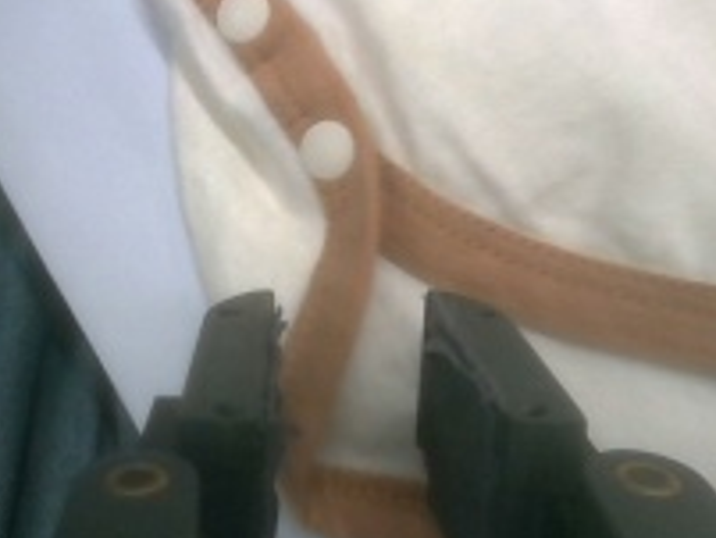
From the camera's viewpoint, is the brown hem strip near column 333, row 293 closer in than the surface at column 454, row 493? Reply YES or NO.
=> NO
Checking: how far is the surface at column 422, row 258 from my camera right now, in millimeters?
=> 107 millimeters
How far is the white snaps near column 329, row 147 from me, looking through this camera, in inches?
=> 4.7 inches
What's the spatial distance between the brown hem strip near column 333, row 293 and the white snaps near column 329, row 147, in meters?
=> 0.028 meters
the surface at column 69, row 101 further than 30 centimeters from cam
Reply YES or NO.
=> NO
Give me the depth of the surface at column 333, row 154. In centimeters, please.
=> 11.6 centimeters
